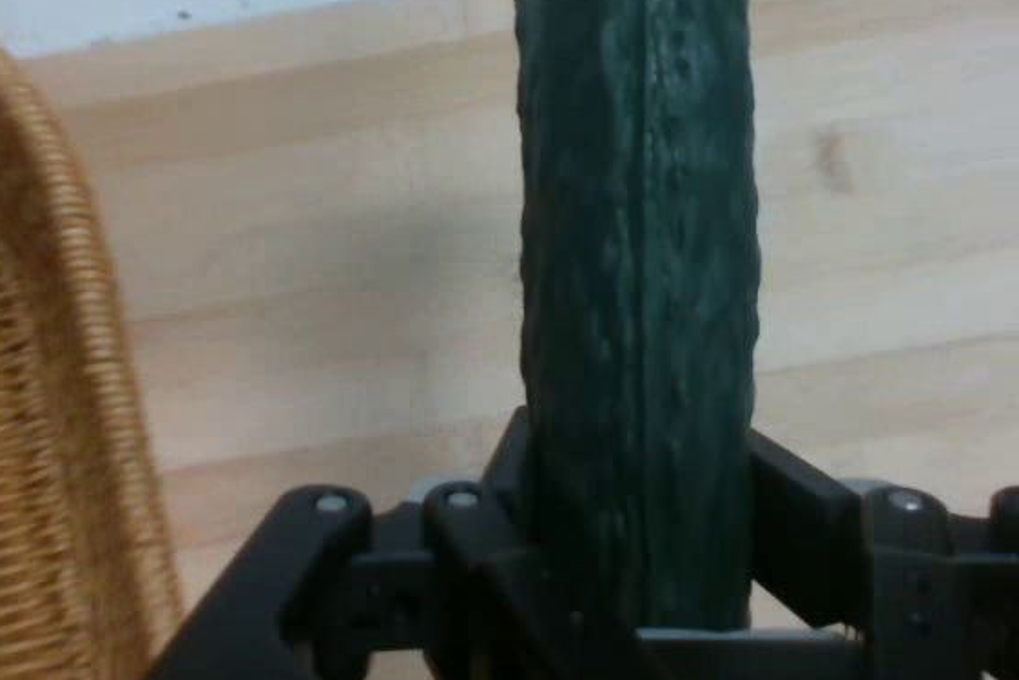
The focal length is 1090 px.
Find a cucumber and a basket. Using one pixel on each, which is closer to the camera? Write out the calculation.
Cucumber: at (642, 254), depth ≈ 13.6 cm
Basket: at (17, 563), depth ≈ 32.5 cm
Compare the depths: 13.6 < 32.5
Closer to the camera: cucumber
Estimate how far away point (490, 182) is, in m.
0.341
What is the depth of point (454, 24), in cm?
34.9
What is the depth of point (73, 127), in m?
0.350
